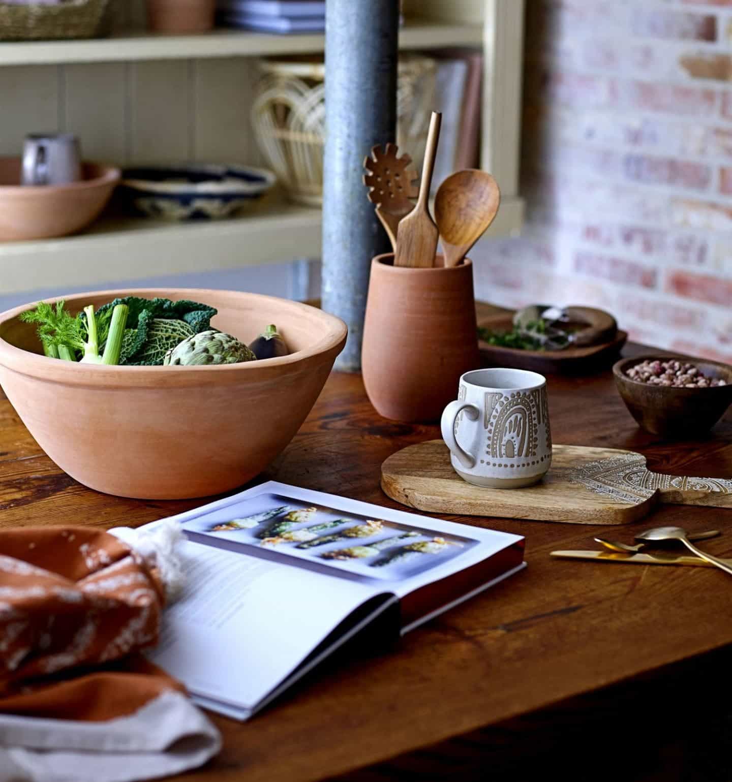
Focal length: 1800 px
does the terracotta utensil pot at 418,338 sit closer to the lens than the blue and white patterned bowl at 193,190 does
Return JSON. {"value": true}
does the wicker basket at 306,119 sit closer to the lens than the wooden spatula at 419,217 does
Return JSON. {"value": false}
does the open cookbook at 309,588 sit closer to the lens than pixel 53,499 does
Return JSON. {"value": true}
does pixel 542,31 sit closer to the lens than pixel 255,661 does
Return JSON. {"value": false}
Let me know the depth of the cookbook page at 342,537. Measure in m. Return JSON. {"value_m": 1.60}
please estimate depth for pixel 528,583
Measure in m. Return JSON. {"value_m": 1.57}
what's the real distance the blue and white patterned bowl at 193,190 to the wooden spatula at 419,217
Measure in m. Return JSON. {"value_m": 1.29}
